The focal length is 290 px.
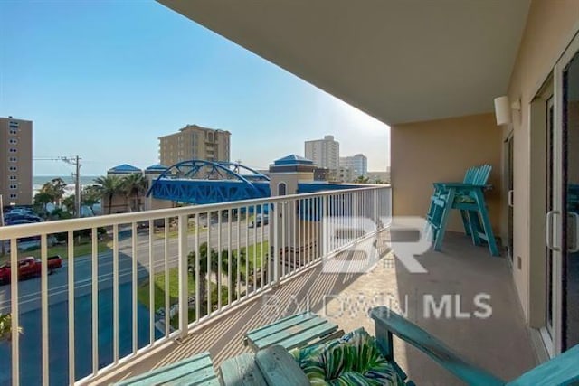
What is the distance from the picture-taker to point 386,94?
14.4 ft

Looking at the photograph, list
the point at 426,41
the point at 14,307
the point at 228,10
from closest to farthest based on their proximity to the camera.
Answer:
1. the point at 14,307
2. the point at 228,10
3. the point at 426,41

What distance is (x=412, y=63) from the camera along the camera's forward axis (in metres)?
3.30

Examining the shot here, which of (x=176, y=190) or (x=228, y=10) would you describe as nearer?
(x=228, y=10)

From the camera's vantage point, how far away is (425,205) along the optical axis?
6.21 metres

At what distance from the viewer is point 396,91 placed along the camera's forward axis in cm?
424

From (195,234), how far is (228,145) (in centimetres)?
2149

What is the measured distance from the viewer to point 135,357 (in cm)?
182

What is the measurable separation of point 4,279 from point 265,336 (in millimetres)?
2075

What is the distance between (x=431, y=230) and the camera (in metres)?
5.10

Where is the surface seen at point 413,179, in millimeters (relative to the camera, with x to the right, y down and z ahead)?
(2758, -301, 6352)

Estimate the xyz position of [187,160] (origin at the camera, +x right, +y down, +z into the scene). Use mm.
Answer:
(-5761, -1844, 16219)

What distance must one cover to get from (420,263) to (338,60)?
2734mm

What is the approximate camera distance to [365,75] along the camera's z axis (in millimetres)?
3664

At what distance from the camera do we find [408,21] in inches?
96.1

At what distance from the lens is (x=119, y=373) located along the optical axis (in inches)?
67.1

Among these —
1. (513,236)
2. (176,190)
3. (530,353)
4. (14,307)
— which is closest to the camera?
(14,307)

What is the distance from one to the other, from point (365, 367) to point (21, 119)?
10.4 m

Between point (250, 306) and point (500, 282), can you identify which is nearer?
point (250, 306)

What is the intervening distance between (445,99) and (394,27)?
2625 millimetres

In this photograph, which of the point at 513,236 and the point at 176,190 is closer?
the point at 513,236

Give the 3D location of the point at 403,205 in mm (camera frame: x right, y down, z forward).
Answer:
(2585, 286, 6473)

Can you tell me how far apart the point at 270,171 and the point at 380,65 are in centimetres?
1133
